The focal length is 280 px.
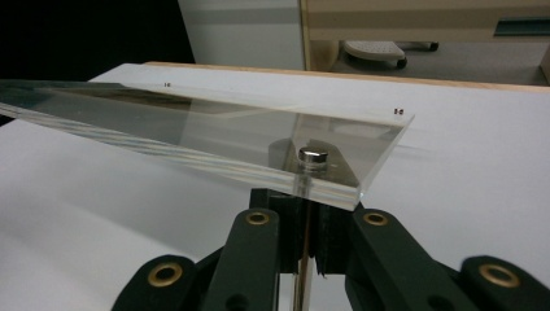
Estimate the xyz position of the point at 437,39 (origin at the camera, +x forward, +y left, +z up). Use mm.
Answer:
(1191, -694, 493)

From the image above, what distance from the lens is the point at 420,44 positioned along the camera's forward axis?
1927 millimetres

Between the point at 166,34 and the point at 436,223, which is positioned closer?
the point at 436,223

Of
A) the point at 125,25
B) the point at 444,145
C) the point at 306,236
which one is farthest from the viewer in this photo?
the point at 125,25

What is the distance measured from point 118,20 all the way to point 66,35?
0.725ft

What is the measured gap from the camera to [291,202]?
7.9 cm

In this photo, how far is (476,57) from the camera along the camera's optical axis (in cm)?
168.8

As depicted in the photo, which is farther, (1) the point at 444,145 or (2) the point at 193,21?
(2) the point at 193,21

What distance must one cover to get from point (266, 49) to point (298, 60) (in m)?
0.177

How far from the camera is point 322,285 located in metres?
0.192

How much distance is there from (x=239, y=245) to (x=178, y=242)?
19.5cm

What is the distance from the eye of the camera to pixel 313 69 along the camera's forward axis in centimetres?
153.4

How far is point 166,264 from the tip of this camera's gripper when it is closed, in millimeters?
65

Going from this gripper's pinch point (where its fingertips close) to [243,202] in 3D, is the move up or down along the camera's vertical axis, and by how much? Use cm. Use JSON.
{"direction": "down", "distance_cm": 3.7}

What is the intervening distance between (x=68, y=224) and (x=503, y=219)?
0.375 m

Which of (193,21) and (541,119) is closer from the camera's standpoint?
(541,119)

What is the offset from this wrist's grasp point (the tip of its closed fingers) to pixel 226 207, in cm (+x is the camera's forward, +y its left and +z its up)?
(14.5, 5.3, -4.2)

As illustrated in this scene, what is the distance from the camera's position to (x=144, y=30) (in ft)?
4.048

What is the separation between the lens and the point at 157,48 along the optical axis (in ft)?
4.309

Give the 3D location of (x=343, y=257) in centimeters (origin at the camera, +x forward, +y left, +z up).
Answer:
(7.7, -1.9, -2.8)

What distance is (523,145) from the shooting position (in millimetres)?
264

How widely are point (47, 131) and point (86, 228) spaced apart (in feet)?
0.854

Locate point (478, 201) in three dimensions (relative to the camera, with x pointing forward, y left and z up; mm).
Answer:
(225, -164, -37)

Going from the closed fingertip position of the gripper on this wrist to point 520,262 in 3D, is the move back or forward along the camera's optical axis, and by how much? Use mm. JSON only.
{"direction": "forward", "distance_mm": 73}

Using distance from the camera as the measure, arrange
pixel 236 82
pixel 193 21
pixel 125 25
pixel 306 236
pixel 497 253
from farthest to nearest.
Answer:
pixel 193 21 > pixel 125 25 > pixel 236 82 > pixel 497 253 > pixel 306 236

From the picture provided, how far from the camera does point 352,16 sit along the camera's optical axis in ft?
4.161
